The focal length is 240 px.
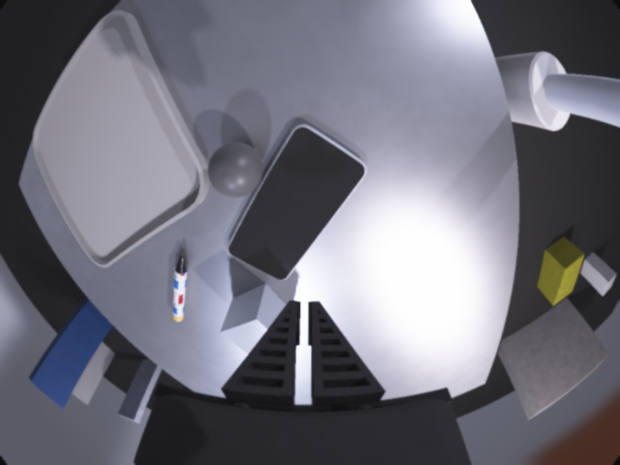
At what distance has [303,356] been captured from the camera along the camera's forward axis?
342mm

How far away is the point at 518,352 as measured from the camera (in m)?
1.178

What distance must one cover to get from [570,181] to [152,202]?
172.2 centimetres

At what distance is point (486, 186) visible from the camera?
201 mm

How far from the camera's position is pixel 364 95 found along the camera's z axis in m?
0.171

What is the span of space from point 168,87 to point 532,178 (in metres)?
1.329

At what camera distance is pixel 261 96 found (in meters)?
0.173

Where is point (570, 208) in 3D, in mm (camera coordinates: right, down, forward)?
(1563, -143, 798)

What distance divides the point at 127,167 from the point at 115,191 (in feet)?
0.132

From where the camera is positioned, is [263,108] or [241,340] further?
[241,340]

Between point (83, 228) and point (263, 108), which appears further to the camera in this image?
point (83, 228)

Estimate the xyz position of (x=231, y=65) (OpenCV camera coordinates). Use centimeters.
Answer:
(-6.7, -14.2, 15.9)

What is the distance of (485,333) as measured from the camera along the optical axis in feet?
1.069

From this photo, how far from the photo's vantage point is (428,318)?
0.296m

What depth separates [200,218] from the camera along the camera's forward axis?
230 millimetres

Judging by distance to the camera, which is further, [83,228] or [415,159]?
[83,228]

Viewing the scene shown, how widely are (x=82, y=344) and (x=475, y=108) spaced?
6.197 feet
